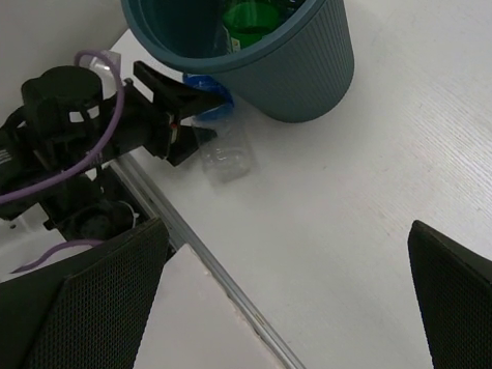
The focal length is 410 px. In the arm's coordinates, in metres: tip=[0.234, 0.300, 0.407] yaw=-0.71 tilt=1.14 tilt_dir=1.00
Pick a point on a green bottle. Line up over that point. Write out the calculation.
Green bottle: pixel (243, 13)
Where the gripper would land: (390, 262)
Error right in the picture ≈ -0.117 m
Error up in the picture ≈ 0.244 m
Picture right, in the arm's axes = (cos(yaw), sin(yaw)) = (cos(-0.71), sin(-0.71)) = (0.758, -0.652)
Picture up, in the arm's axes = (-sin(yaw), cos(yaw)) = (0.652, 0.758)
Move = error right · picture right + error up · picture up = -0.117 · (0.758, -0.652) + 0.244 · (0.652, 0.758) = (0.070, 0.261) m
Target = tip + move = (0.234, 0.300) + (0.070, 0.261) = (0.304, 0.561) m
Distance to move = √(0.070² + 0.261²) = 0.270 m
Lined up before moving (within 0.02 m)? 0.270 ≥ 0.02, so no
